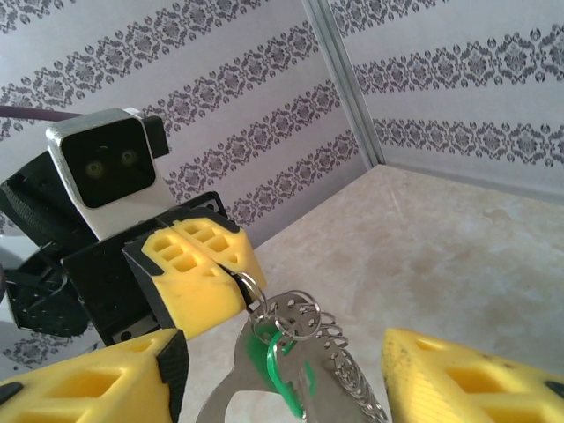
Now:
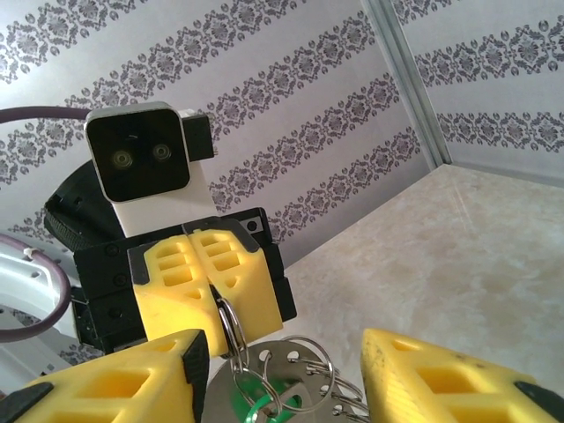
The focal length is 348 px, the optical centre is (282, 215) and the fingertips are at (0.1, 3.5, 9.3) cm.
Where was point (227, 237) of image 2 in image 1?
[207, 224]
